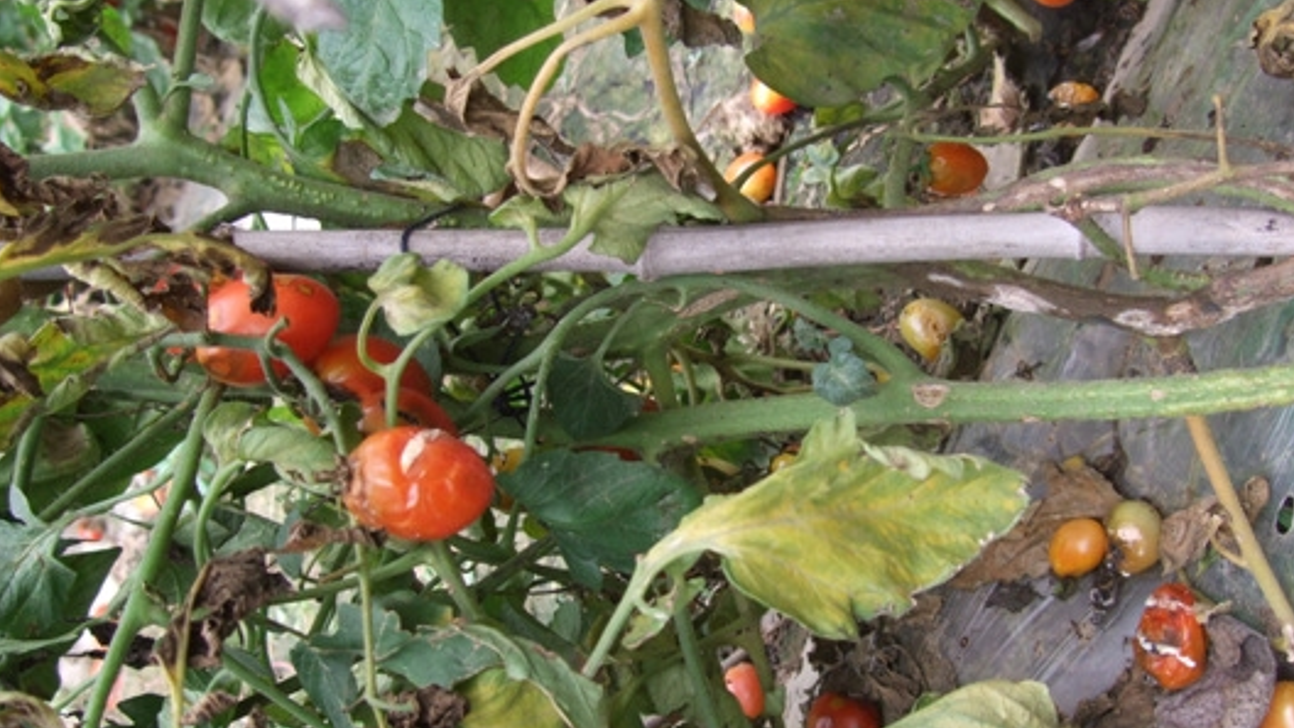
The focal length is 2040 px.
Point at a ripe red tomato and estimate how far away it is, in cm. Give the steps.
Location: (417, 484)
Edges: (349, 479), (496, 491)
Size in pixels = sqrt((496 - 349)**2 + (491 - 479)**2) = 147 px
Real size ~ 4.6 cm
Depth = focal length * real size / size in pixels = 2040 * 4.6 / 147 = 63.8 cm
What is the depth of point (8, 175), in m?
0.629
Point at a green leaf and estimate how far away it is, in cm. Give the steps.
Location: (851, 530)
Edges: (640, 564), (1023, 496)
Size in pixels = sqrt((1023 - 640)**2 + (564 - 496)**2) = 389 px
Real size ~ 11.9 cm
Depth = focal length * real size / size in pixels = 2040 * 11.9 / 389 = 62.4 cm
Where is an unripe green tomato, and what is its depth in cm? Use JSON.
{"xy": [510, 721], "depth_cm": 65.0}
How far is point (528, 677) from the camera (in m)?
0.627
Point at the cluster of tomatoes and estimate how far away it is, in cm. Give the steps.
Location: (388, 457)
Edges: (231, 280), (471, 523)
Size in pixels = sqrt((471 - 231)**2 + (523 - 280)**2) = 342 px
Real size ~ 10.8 cm
Depth = focal length * real size / size in pixels = 2040 * 10.8 / 342 = 64.4 cm
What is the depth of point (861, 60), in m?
0.746
